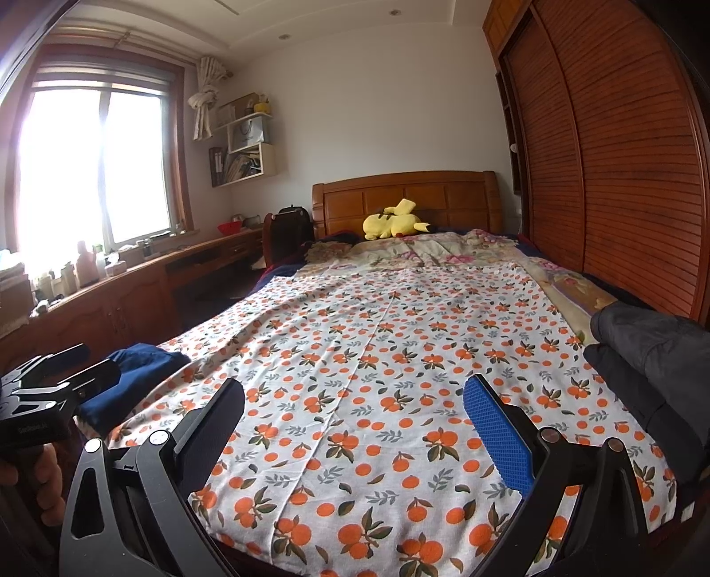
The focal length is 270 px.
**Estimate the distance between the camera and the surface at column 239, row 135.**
1.9 m

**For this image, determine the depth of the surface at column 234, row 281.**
1.7 m

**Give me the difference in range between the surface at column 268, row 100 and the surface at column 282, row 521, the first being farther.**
1.7 m

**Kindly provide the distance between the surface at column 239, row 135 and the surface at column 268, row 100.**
0.5 m

